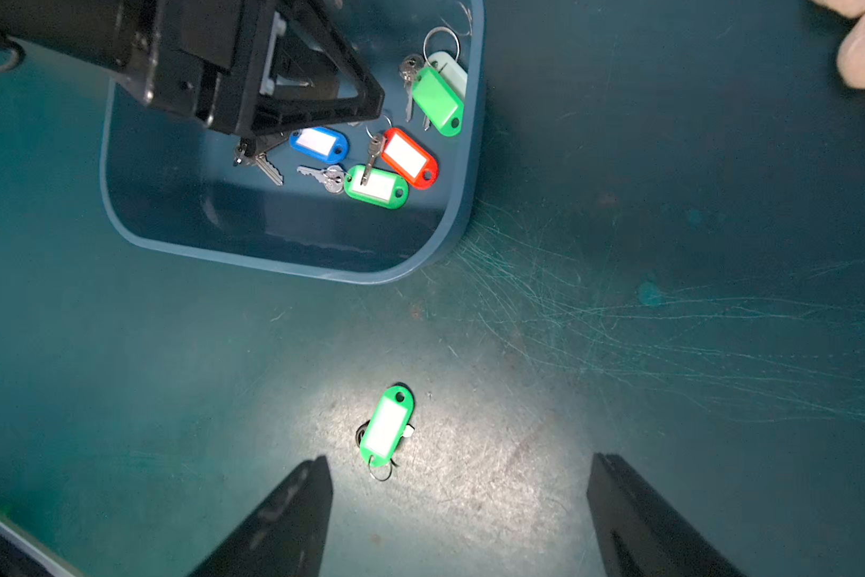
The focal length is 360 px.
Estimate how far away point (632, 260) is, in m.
0.206
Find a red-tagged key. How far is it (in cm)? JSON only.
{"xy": [405, 155], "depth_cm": 24.0}
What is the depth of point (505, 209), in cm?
22.7
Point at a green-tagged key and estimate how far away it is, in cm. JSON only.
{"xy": [383, 190], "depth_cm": 24.3}
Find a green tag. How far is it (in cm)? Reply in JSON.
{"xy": [387, 427], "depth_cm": 23.3}
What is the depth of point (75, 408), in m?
0.325
